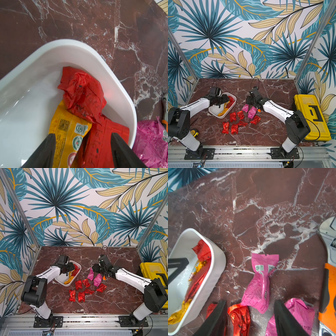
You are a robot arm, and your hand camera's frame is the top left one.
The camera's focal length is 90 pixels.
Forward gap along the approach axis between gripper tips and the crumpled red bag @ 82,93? 5.4 cm from the fingertips.
